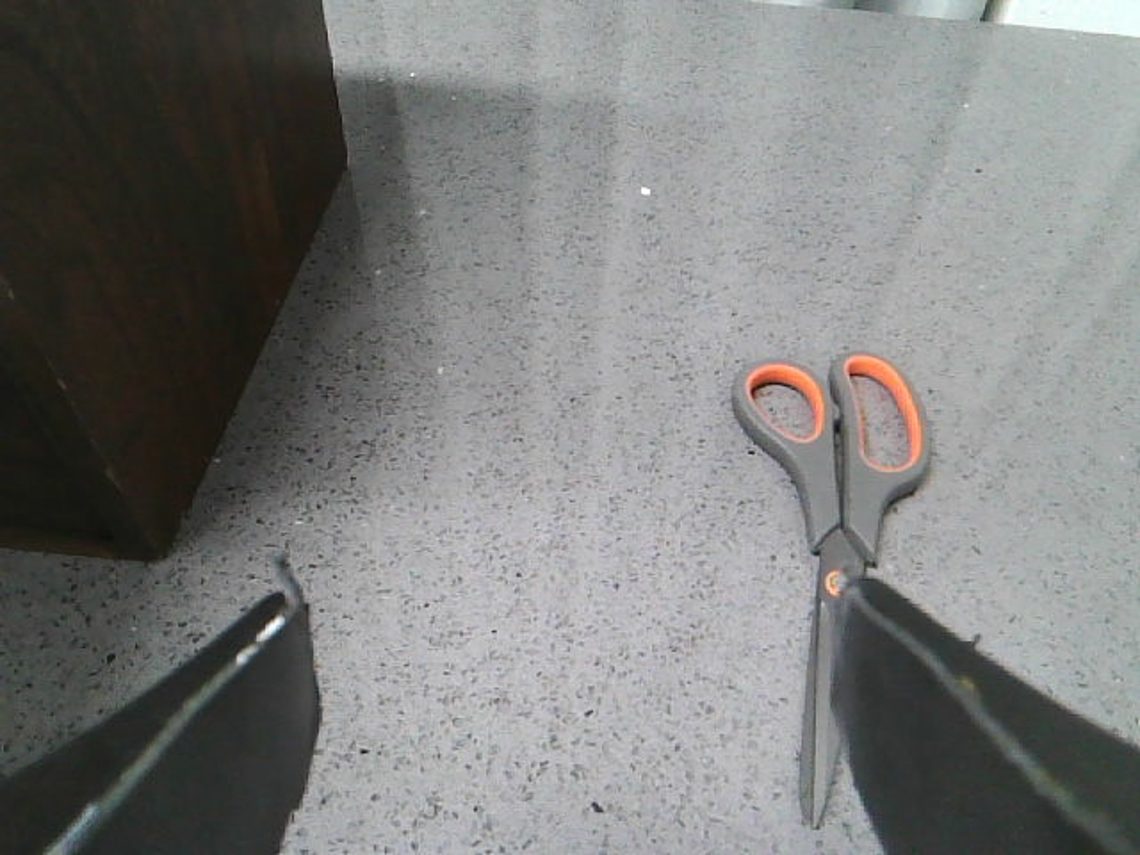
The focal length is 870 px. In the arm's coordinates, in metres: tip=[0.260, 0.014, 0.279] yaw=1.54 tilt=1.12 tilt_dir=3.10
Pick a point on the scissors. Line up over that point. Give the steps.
Scissors: at (848, 490)
Where the gripper would land: below the picture
Error right in the picture ≈ 0.107 m
Error up in the picture ≈ 0.146 m
Picture right, in the arm's axes = (cos(yaw), sin(yaw)) = (cos(1.54), sin(1.54)) = (0.031, 1.000)
Picture up, in the arm's axes = (-sin(yaw), cos(yaw)) = (-1.000, 0.031)
Move = error right * picture right + error up * picture up = 0.107 * (0.031, 1.000) + 0.146 * (-1.000, 0.031) = (-0.143, 0.112) m
Goal = tip + move = (0.260, 0.014) + (-0.143, 0.112) = (0.117, 0.126) m
Length of the move = sqrt((-0.143)^2 + 0.112^2) = 0.182 m
Lined up before moving (within 0.02 m)? 0.182 >= 0.02, so no
